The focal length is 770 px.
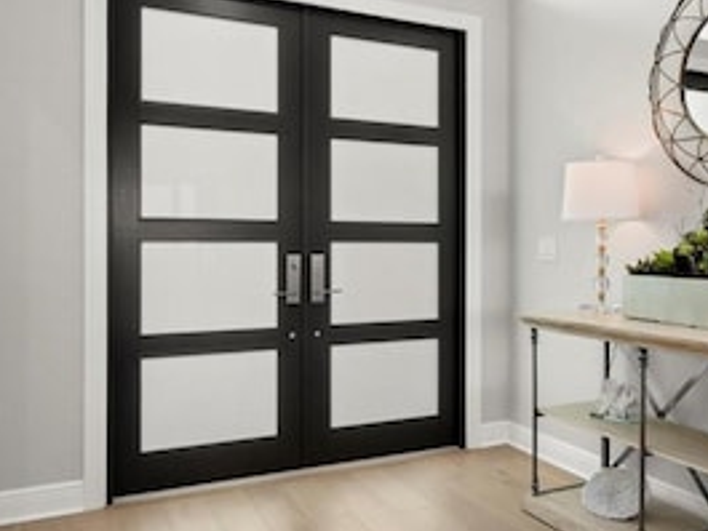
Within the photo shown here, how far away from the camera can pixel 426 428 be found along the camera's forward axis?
398 centimetres

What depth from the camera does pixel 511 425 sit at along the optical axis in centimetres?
405

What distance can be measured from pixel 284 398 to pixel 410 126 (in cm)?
148

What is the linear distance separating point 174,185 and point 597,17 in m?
2.03

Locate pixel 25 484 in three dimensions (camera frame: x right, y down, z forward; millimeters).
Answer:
(-1249, 862, 3313)

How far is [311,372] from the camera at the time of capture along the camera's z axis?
12.4 feet

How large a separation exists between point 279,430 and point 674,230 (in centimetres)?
201

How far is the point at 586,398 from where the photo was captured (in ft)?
11.3

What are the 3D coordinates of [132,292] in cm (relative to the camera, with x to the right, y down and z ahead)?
(-90, 11, 350)

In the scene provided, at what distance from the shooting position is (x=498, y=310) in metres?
4.06

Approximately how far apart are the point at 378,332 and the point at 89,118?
1590 mm

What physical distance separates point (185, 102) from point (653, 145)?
203 cm

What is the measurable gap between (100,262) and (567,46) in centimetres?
230

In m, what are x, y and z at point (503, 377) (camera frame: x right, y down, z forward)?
(0.82, 0.60, 4.07)

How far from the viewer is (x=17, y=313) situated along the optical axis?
330 centimetres

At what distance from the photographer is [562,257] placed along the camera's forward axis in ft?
12.0

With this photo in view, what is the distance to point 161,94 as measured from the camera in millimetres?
3524

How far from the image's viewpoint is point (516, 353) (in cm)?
405
